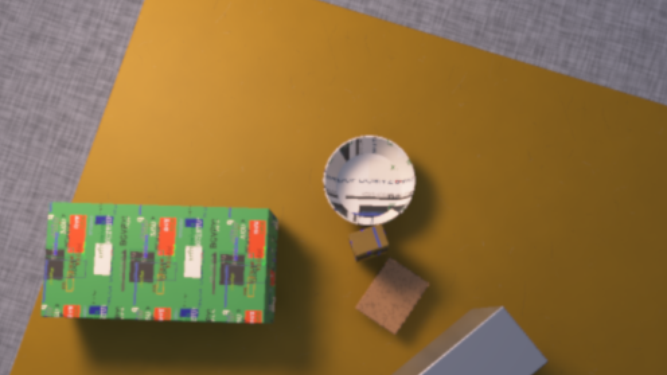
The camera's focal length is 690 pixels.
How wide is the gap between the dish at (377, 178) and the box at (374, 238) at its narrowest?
0.2 inches

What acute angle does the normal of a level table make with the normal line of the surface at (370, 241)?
1 degree

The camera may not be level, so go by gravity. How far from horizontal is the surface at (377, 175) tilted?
0 degrees

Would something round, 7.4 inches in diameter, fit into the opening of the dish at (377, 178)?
No

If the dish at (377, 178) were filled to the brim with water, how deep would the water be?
1.1 inches

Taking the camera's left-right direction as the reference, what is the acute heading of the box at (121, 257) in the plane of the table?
2 degrees

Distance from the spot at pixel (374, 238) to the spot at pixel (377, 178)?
4.2 inches

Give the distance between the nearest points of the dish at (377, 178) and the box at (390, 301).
1.4 inches

